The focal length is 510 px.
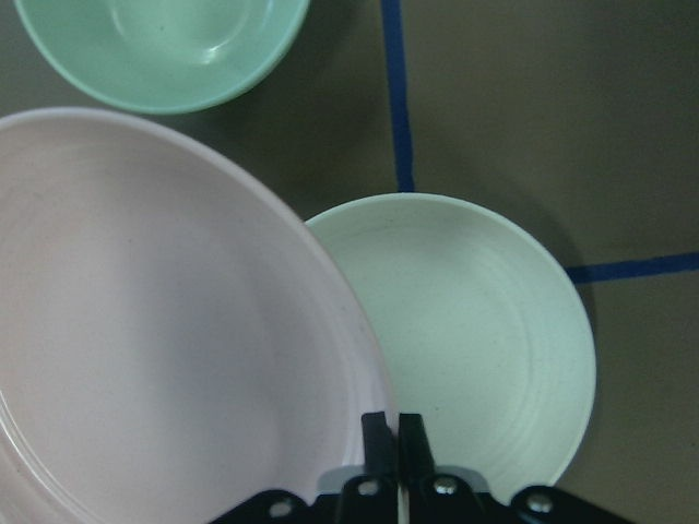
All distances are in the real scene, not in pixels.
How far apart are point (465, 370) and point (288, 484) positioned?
136 mm

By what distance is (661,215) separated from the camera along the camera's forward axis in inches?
10.75

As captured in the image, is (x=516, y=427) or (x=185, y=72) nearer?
(x=185, y=72)

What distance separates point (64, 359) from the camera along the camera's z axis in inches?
7.47

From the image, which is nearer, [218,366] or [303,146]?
[218,366]

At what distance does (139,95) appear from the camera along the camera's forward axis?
0.239 meters

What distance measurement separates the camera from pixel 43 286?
18.7 centimetres

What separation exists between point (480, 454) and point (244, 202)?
8.55 inches

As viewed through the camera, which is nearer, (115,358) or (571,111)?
(115,358)

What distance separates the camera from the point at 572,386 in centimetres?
26.7

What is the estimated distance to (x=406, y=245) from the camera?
0.884 ft

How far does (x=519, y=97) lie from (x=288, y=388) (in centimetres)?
19.4

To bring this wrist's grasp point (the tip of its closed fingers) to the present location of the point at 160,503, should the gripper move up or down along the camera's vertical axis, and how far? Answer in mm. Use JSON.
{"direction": "down", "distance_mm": 34}

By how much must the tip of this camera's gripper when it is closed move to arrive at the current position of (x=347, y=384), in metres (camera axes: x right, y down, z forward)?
(-0.014, -0.019, 0.003)

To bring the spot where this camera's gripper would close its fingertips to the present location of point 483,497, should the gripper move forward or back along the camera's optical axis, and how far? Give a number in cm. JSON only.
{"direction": "back", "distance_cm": 4.5}

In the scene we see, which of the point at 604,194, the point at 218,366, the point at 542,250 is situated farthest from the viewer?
the point at 604,194

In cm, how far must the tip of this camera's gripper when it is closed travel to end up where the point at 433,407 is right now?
13.6

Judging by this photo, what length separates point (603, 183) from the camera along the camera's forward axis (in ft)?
0.893

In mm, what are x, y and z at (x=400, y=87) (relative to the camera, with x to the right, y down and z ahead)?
(26, -94, 270)

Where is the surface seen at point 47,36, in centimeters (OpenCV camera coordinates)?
(-13.9, -10.4, 22.9)

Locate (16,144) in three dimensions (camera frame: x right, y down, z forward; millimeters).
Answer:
(-105, -38, 158)

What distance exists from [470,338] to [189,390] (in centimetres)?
15.8

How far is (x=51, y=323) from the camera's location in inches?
7.44

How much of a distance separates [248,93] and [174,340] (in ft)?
0.498

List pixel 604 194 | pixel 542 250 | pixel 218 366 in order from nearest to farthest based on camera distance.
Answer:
pixel 218 366, pixel 542 250, pixel 604 194

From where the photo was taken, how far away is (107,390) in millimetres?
189
